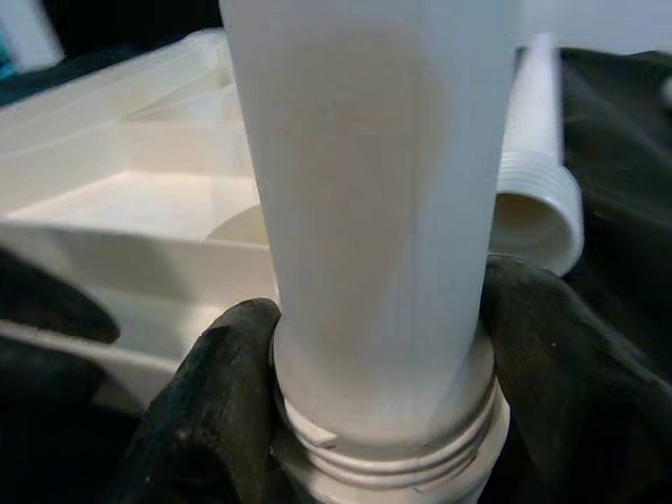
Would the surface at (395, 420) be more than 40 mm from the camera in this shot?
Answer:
yes
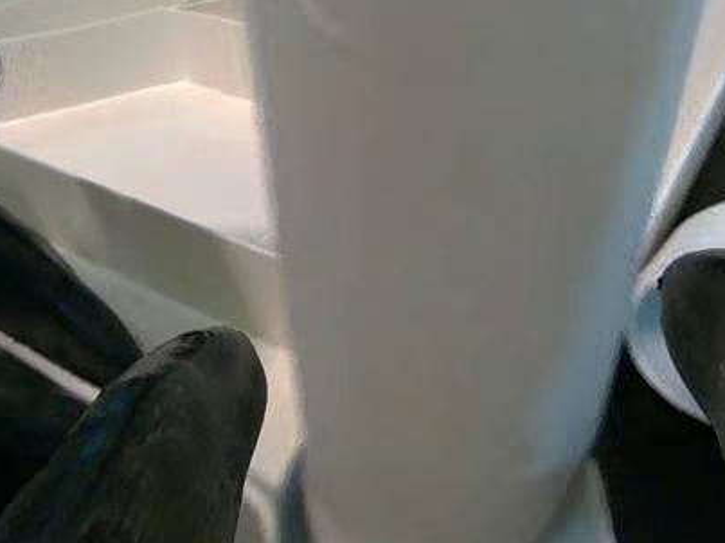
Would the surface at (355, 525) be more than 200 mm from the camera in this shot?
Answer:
no
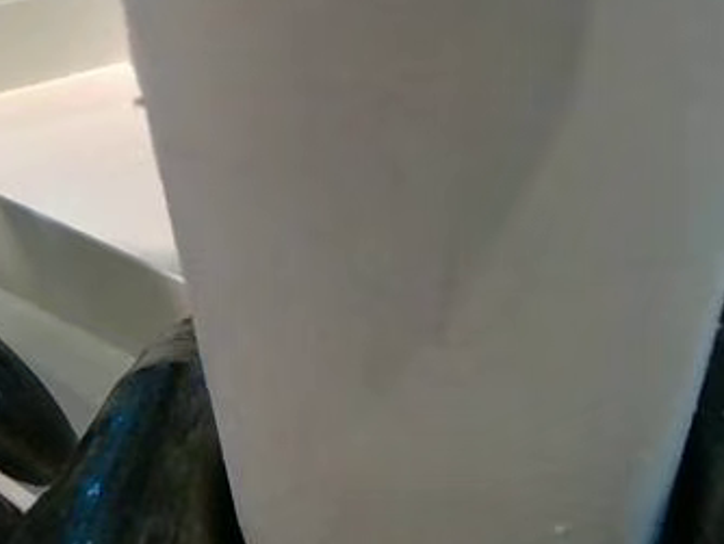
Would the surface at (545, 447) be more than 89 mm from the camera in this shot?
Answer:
no
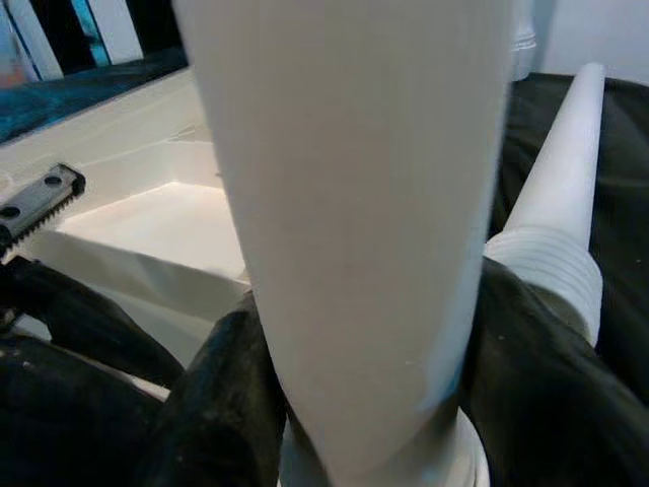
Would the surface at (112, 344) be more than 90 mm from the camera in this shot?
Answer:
yes
